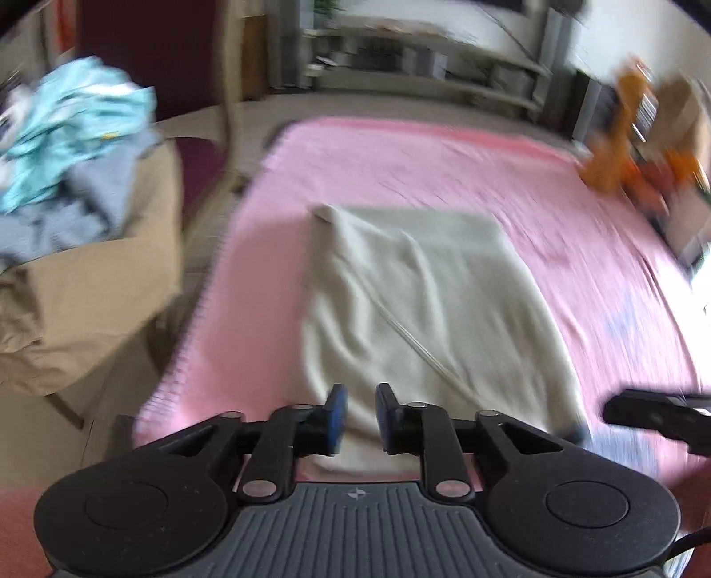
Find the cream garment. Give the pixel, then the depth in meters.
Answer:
(427, 311), 0.255 meters

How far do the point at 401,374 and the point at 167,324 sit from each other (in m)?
0.218

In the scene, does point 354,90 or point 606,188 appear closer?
point 606,188

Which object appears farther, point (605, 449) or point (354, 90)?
point (354, 90)

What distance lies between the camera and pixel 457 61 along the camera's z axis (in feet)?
5.821

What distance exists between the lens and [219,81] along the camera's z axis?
1.245ft

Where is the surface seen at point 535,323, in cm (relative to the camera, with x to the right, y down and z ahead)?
(14.6, 0.8, 24.6)

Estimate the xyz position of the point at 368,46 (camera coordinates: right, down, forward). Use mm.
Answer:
(66, -1825, 1716)

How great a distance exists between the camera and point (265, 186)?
0.409m

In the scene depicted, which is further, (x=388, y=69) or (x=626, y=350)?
(x=388, y=69)

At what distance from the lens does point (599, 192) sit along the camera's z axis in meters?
0.488

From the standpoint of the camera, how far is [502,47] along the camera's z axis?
161.5 cm

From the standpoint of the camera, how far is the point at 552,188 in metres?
0.470

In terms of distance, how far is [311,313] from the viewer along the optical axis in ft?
0.849

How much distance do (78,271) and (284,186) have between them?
0.937 ft

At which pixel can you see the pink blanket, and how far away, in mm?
(556,187), 476 mm

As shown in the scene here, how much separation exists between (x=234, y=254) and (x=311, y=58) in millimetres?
2194

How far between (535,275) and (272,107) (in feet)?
6.501

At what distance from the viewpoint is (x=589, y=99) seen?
1.485m
